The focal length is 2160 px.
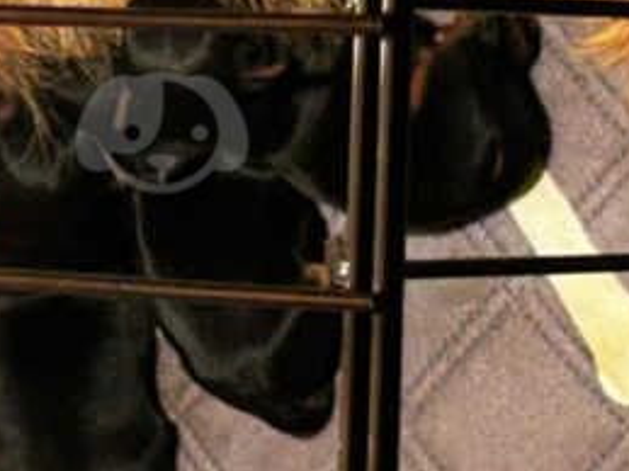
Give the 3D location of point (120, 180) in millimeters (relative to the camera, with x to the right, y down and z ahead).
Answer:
(-103, -29, 1147)

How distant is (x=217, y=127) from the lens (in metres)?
1.14

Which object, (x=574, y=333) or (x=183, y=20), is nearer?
(x=183, y=20)

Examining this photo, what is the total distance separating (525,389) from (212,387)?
0.54 feet

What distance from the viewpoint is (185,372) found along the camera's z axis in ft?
3.83

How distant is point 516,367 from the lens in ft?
3.75

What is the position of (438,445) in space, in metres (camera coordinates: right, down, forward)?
(0.06, 0.11, 1.14)

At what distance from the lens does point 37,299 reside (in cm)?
118

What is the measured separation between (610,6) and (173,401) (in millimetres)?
863

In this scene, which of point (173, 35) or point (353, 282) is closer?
point (353, 282)

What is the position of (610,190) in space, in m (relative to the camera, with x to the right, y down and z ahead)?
(0.15, -0.02, 1.12)

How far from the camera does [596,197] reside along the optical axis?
1.12 m

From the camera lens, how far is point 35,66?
3.78 ft

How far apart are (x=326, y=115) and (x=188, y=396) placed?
0.56 feet

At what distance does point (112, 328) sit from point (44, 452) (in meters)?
0.08

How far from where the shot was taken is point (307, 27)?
0.29 meters

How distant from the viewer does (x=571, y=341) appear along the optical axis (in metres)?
1.14

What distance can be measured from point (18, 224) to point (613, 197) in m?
0.32

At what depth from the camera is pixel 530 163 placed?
3.68 feet

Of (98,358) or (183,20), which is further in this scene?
(98,358)

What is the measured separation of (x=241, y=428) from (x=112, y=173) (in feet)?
0.50
